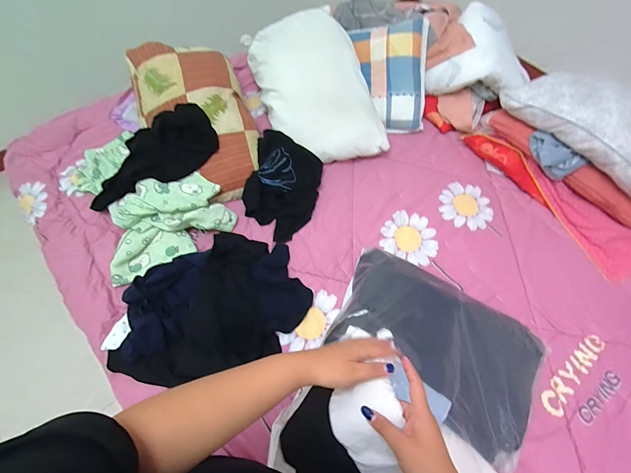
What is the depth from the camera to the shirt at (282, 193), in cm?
95.1
